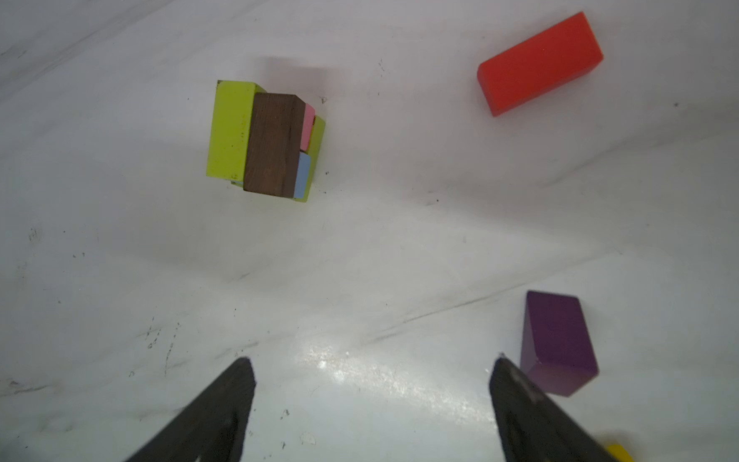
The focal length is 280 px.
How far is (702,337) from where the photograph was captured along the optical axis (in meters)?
0.161

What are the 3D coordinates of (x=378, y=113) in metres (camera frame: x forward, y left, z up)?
(0.201, -0.007, 0.081)

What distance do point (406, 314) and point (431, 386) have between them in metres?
0.048

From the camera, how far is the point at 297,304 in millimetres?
225

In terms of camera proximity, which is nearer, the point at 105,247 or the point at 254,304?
the point at 254,304

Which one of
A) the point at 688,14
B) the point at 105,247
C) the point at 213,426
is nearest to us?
the point at 213,426

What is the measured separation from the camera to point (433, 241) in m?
0.196

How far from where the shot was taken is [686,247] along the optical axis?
160mm

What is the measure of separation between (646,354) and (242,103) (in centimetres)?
28.3

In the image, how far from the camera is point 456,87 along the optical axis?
0.187 meters

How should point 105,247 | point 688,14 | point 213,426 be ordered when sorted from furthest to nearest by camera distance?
point 105,247, point 688,14, point 213,426

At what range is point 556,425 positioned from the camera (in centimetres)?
6.7

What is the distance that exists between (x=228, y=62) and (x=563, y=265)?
0.292 meters

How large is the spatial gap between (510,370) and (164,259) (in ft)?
0.939

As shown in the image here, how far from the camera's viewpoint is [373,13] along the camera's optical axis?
0.652 ft

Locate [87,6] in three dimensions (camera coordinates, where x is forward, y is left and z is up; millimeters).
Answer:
(271, 285, 213)

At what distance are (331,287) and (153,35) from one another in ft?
0.897

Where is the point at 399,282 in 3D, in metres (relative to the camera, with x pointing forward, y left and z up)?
(0.203, -0.021, -0.033)

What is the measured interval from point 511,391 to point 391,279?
0.123 metres

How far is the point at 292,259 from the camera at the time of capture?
0.224 m

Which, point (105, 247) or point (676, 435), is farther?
point (105, 247)

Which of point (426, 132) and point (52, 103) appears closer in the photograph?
point (426, 132)

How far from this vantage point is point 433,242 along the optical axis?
19.6cm
